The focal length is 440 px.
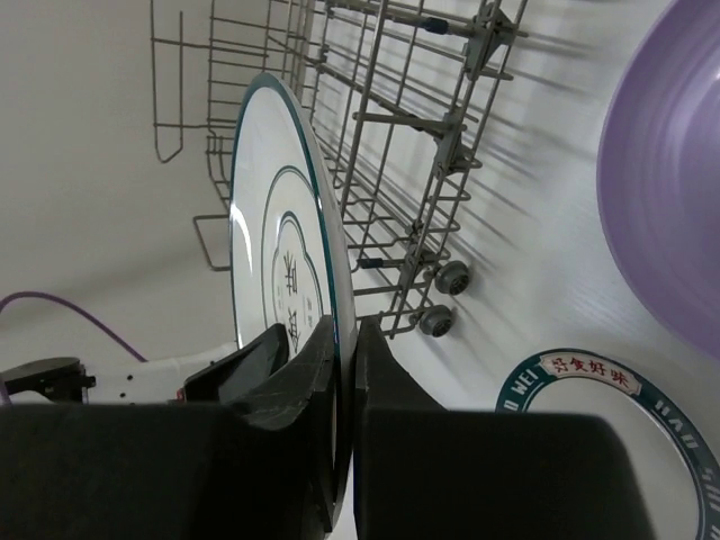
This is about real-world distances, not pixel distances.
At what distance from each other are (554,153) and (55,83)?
0.68 meters

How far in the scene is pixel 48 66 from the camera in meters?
0.61

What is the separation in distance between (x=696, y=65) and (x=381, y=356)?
24.2 centimetres

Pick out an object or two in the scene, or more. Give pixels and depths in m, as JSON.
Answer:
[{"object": "teal-ringed white plate", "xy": [276, 225], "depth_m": 0.209}]

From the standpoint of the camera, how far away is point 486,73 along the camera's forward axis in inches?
14.18

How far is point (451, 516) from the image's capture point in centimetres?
2.9

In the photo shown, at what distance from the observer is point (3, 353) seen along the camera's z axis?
75.6 cm

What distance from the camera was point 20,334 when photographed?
0.75 meters

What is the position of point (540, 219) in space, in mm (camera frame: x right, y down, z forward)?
(137, -38, 353)

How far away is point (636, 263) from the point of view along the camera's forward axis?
0.24 meters

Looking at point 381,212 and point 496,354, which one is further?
point 381,212

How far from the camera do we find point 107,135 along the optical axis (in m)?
0.69

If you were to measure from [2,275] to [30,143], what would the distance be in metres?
0.23

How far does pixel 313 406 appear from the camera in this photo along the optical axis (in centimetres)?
7.4

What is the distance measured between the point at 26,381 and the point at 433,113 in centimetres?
52.3

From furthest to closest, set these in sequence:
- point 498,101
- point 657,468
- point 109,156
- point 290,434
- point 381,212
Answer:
1. point 109,156
2. point 381,212
3. point 498,101
4. point 657,468
5. point 290,434

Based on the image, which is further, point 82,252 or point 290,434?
point 82,252

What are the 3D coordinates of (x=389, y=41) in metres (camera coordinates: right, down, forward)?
(0.024, -0.269, 0.523)
